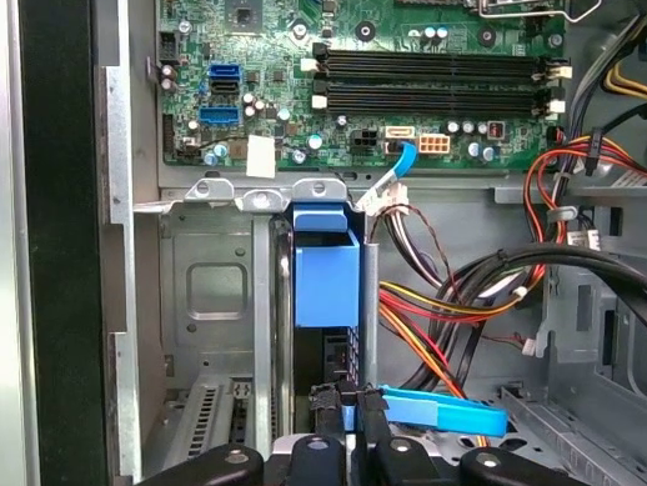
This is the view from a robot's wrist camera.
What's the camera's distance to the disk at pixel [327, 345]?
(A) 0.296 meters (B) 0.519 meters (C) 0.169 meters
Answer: (C) 0.169 meters
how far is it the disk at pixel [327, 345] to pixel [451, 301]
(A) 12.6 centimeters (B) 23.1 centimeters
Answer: (A) 12.6 centimeters
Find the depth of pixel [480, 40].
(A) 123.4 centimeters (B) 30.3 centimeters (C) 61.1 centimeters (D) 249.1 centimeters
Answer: (B) 30.3 centimeters
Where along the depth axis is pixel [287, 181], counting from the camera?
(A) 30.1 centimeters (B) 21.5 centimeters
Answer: (A) 30.1 centimeters
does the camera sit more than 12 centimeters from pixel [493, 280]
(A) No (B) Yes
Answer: (B) Yes
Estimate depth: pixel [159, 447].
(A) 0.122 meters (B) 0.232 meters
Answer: (B) 0.232 meters
